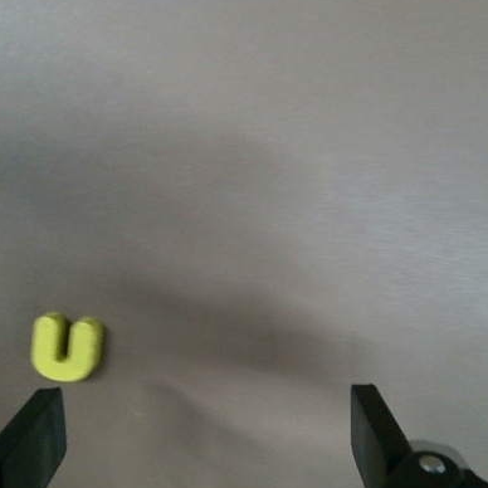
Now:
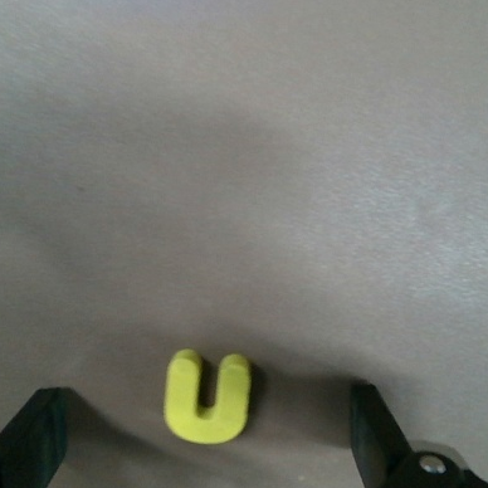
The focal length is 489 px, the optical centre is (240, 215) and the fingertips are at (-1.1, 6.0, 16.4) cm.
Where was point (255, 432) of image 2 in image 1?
[102, 374]
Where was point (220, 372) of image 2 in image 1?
[74, 329]
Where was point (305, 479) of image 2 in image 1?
[141, 415]
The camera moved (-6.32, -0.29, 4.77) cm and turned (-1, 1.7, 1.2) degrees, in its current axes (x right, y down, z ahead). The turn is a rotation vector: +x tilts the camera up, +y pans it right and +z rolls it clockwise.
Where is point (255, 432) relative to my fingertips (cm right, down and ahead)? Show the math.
Match in image 1: (102, 374)
Lens distortion: small
Corrected for the turn = (102, 374) rotated by (1, -1.7, -1.2) degrees = (90, 369)
Shift in x = 90 - 255 = -165 px
Pixels from centre = 90 - 240 = -150 px
Depth = (focal length · move right - pixels from centre · move ahead) / shift = (489 · (-6.32) - (-150) · 4.77) / (-165) = (-3090.48 - (-715.5)) / (-165) = -2374.98 / (-165) = 14.4 cm
Right of the camera = (x - centre x) · depth / focal length = (255 - 240) · 14.4 / 489 = 0.4 cm
Down from the camera = (y - centre y) · depth / focal length = (432 - 215) · 14.4 / 489 = 6.4 cm
From the fingertips = (right, down, depth) - fingertips = (0.4, 6.4, 14.4) - (-1.1, 6.0, 16.4) = (1.5, 0.4, -2.0) cm
Would the fingertips close on that exact spot? yes
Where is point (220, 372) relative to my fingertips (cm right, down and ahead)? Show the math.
Match in image 1: (74, 329)
Lens distortion: small
Corrected for the turn = (74, 329) rotated by (1, -1.7, -1.2) degrees = (61, 325)
Shift in x = 61 - 220 = -159 px
Pixels from centre = 61 - 240 = -179 px
Depth = (focal length · move right - pixels from centre · move ahead) / shift = (489 · (-6.32) - (-179) · 4.77) / (-159) = (-3090.48 - (-853.83)) / (-159) = -2236.65 / (-159) = 14.1 cm
Right of the camera = (x - centre x) · depth / focal length = (220 - 240) · 14.1 / 489 = -0.6 cm
Down from the camera = (y - centre y) · depth / focal length = (372 - 215) · 14.1 / 489 = 4.5 cm
From the fingertips = (right, down, depth) - fingertips = (-0.6, 4.5, 14.1) - (-1.1, 6.0, 16.4) = (0.5, -1.5, -2.3) cm
Would the fingertips close on that exact spot? maybe
